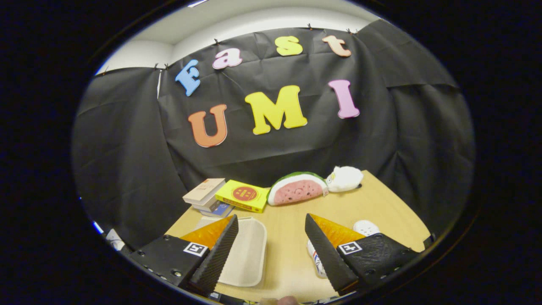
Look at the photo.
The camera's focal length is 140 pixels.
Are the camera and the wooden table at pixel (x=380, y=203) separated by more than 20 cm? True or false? true
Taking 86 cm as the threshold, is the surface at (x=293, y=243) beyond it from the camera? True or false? false
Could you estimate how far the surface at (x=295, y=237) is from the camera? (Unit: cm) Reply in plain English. Roughly 39.6 cm from the viewpoint.
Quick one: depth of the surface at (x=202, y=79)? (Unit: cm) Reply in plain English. The surface at (x=202, y=79) sits about 78.4 cm away.
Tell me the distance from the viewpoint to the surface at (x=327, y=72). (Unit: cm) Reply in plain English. 70.4 cm, roughly.
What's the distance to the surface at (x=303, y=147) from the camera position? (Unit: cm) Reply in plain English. It's 85.1 cm away.
